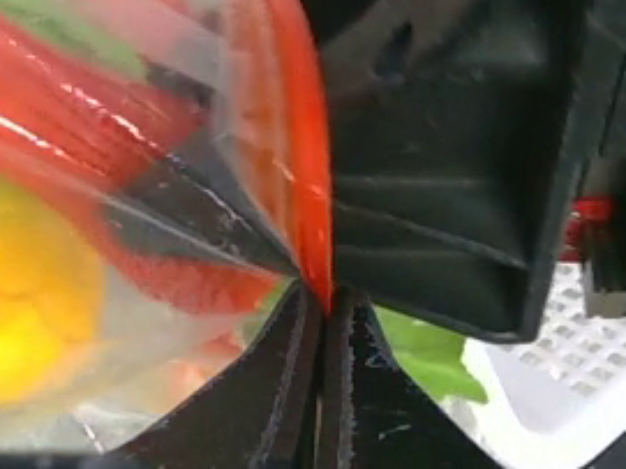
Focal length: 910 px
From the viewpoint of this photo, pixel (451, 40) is 109 mm away.
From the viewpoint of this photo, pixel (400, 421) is 90 mm away.
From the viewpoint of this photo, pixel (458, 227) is 144 mm away.
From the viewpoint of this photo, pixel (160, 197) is 163 mm away.
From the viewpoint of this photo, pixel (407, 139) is 137 mm away.
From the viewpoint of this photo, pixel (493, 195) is 142 mm away.
